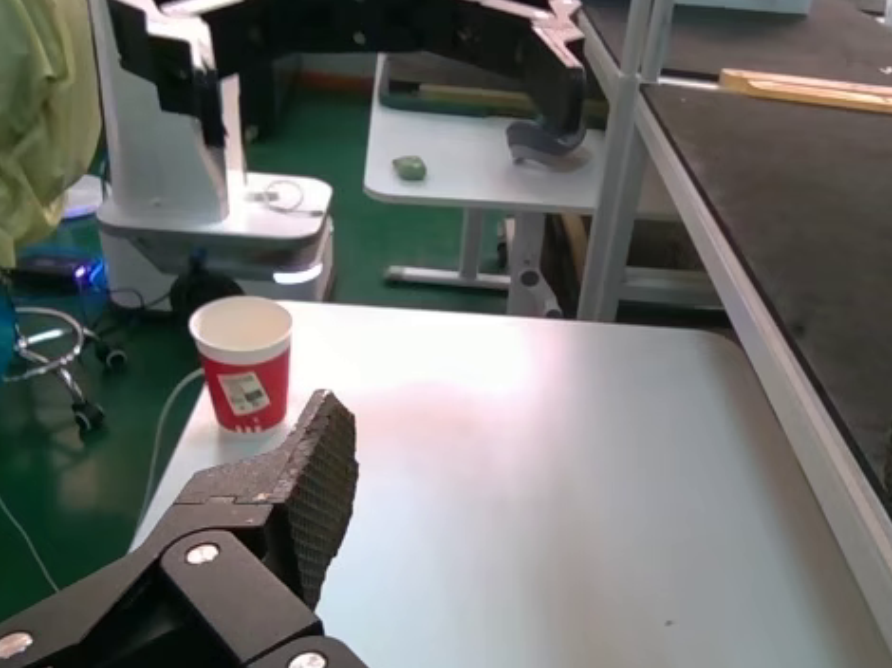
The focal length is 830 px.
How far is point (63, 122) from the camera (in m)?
1.531
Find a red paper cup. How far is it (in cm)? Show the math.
Position in the image: (241, 323)
Edges: (241, 296), (241, 431)
Size in the image = 431 - 296 = 135 px
Real size: about 12.2 cm
Depth = focal length * real size / size in the image = 830 * 12.2 / 135 = 75.0 cm
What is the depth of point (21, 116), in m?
1.437
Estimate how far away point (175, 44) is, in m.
0.227
